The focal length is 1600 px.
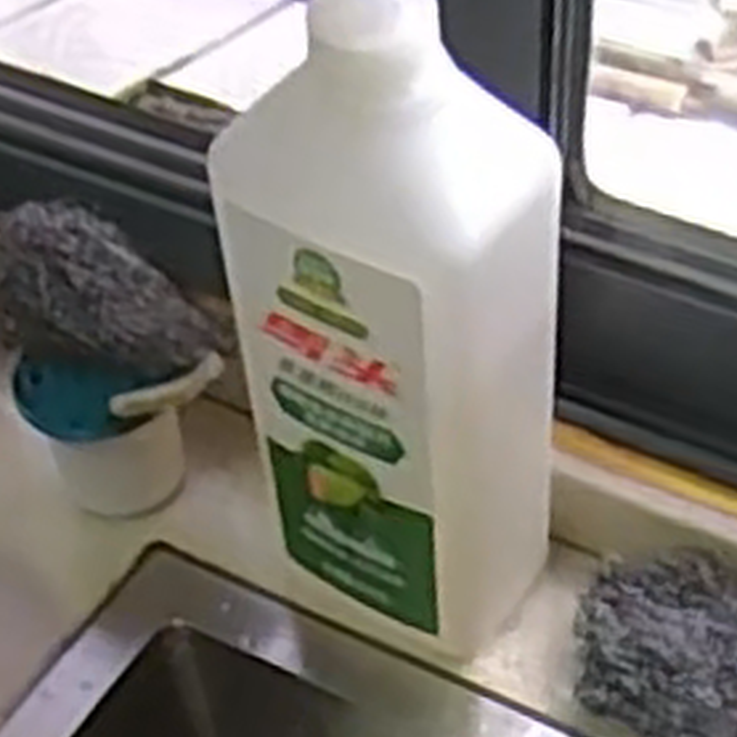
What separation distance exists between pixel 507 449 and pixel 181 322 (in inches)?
5.31

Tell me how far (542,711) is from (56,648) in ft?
0.604

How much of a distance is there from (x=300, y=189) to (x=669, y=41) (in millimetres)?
403

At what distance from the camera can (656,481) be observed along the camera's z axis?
574 millimetres

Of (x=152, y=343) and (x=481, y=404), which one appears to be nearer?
(x=481, y=404)

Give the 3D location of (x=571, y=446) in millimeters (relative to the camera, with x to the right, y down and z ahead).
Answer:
(74, 29, 581)

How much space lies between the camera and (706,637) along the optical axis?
0.543m

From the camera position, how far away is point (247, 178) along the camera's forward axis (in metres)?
0.463

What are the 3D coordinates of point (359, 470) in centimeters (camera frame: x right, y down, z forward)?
(-0.3, 3.3, 51.8)

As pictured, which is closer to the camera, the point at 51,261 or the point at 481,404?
the point at 481,404

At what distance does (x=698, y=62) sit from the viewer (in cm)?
80.1

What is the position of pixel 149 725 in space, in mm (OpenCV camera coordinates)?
(-83, 135, 598)

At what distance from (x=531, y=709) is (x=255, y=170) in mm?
222

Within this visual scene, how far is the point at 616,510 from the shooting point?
0.577 meters

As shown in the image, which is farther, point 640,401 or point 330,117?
point 640,401

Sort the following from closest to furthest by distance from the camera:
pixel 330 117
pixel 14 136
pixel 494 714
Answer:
pixel 330 117, pixel 494 714, pixel 14 136

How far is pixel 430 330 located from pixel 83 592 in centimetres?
22.7

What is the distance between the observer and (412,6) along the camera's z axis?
427mm

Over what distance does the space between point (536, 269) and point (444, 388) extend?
0.045m

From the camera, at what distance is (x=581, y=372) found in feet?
1.940

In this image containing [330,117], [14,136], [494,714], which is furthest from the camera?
[14,136]

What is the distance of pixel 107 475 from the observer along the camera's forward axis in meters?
0.633

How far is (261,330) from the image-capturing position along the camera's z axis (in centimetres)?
50.3
